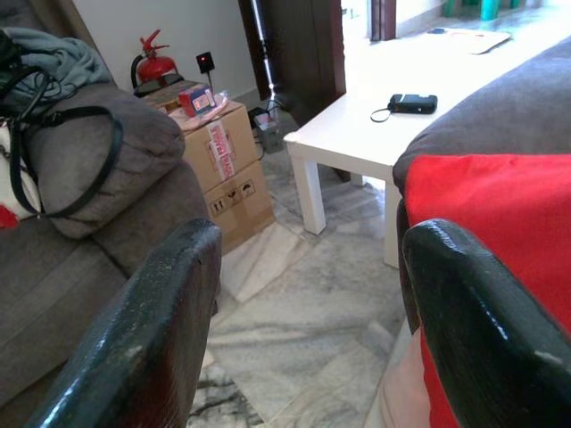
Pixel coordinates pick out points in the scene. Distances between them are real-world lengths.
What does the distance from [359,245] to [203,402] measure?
0.582 m

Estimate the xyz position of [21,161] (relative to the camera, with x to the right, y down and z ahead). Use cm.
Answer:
(-48.4, -9.2, 66.0)

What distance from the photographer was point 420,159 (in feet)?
1.392

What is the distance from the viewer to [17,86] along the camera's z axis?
0.762 metres

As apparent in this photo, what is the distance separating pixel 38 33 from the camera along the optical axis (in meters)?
0.812

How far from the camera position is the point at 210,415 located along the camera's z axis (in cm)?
77.8

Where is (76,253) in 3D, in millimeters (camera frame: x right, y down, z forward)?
(-374, 74, 643)

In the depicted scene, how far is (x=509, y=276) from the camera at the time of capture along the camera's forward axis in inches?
2.66

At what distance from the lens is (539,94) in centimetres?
45.6

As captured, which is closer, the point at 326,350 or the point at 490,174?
the point at 490,174

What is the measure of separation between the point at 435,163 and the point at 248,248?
81.5 cm

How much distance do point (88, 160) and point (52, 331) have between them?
30.7cm

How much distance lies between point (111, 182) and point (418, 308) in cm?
60.4

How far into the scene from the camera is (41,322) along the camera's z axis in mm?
616

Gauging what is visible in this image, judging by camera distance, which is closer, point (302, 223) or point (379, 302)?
point (379, 302)

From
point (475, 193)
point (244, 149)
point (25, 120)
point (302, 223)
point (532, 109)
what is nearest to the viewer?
point (475, 193)

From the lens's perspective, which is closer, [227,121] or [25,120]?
[25,120]

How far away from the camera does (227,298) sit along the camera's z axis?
1010mm

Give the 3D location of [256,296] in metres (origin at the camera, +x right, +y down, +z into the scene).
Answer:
(-0.083, 0.233, 1.000)

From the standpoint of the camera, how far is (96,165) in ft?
1.946

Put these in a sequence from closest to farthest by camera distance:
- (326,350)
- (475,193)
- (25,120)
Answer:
(475,193)
(25,120)
(326,350)

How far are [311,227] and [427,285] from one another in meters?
1.043

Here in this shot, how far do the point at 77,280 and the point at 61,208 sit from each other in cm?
13.9
